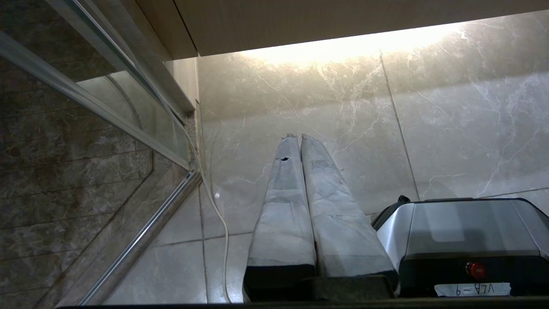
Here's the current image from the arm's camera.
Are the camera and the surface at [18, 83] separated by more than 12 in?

Yes.

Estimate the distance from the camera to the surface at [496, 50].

32.1 in.

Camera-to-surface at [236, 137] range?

29.2 in.

